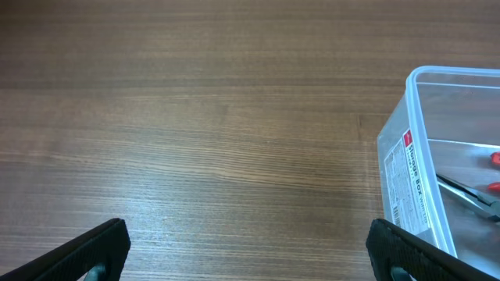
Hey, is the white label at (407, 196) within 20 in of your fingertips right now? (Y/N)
Y
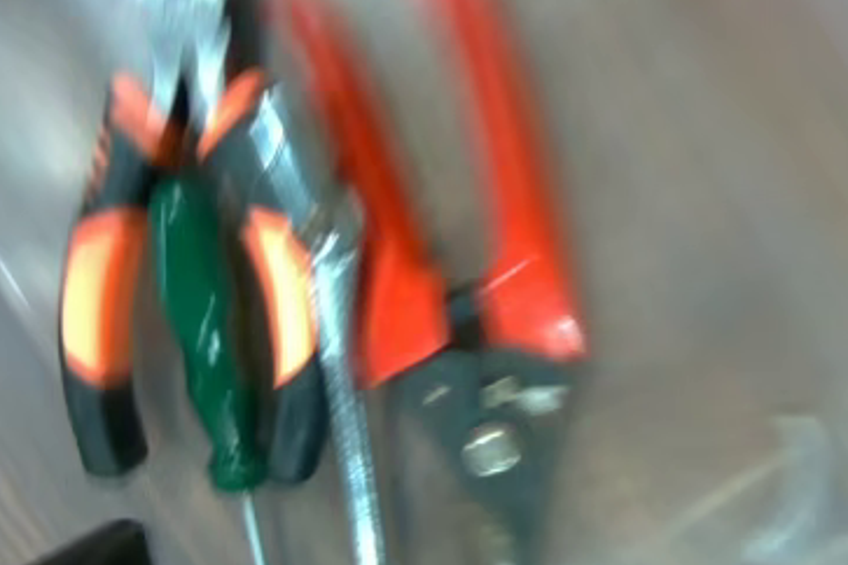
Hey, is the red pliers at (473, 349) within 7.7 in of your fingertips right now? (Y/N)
Y
